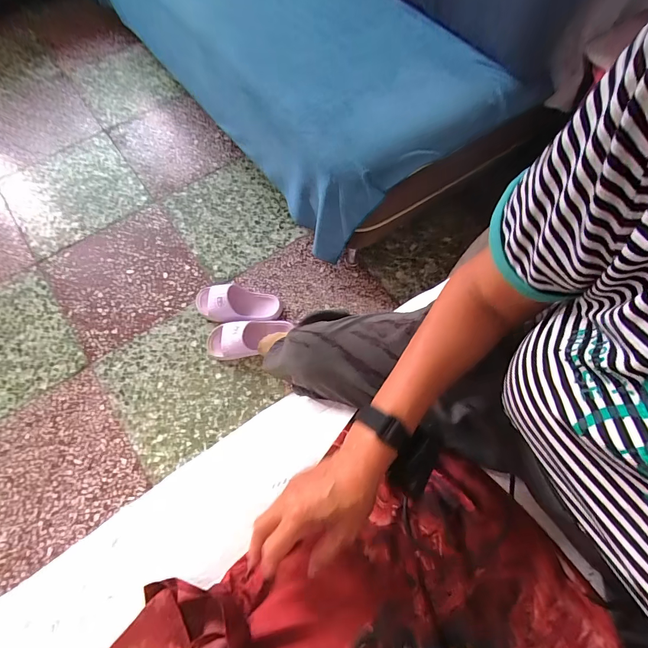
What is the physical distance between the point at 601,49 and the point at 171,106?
1303 millimetres

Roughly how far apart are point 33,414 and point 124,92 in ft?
3.903

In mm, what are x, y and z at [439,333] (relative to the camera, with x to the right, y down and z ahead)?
(118, 10, 375)

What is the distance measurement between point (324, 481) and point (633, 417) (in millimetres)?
240

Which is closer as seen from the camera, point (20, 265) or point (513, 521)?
point (513, 521)

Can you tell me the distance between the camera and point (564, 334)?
0.934 feet

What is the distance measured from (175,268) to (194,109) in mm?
674

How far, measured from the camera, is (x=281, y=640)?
1.161ft

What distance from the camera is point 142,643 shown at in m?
0.359

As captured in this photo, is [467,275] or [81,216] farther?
[81,216]

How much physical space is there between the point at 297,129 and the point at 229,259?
430 millimetres

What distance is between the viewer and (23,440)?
88.3cm

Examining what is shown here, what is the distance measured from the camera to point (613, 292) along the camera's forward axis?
248mm

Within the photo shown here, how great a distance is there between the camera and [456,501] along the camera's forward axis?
42.7 cm

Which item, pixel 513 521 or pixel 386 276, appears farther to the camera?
pixel 386 276

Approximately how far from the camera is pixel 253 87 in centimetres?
88.4

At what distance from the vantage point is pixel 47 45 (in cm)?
147.3

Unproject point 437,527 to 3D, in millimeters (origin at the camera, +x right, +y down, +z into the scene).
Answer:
(129, 232, 409)

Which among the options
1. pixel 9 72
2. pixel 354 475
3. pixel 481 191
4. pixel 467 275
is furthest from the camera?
pixel 9 72

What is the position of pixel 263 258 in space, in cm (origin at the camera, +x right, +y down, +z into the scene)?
(-18.0, -19.6, 110.4)

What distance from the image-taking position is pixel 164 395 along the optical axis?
3.071 ft

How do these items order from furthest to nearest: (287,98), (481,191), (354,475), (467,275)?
(481,191) → (287,98) → (467,275) → (354,475)

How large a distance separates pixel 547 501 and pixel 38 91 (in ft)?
6.377
